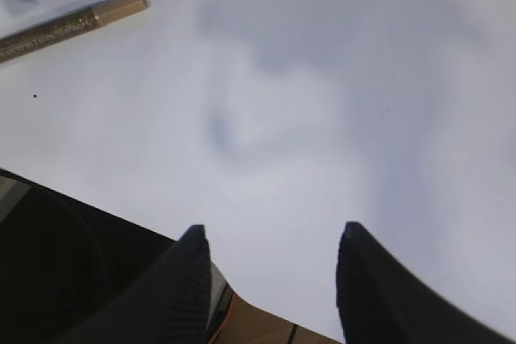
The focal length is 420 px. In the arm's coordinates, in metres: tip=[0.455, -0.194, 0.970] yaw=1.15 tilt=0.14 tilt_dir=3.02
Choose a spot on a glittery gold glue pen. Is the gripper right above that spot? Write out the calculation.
Glittery gold glue pen: at (88, 18)
Spot straight below the gripper: (276, 111)
Offset right in the image ≈ -0.119 m
Offset up in the image ≈ 0.061 m
Image right, in the arm's axes = (cos(yaw), sin(yaw)) = (cos(1.15), sin(1.15)) = (0.408, 0.913)
Image up, in the arm's axes = (-sin(yaw), cos(yaw)) = (-0.913, 0.408)
Move = offset right × image right + offset up × image up = -0.119 × (0.408, 0.913) + 0.061 × (-0.913, 0.408) = (-0.104, -0.084) m
Target = tip + move = (0.455, -0.194) + (-0.104, -0.084) = (0.351, -0.278) m
Distance to move = √((-0.104)² + (-0.084)²) = 0.134 m
Lined up (within 0.02 m)? 0.134 ≥ 0.02, so no
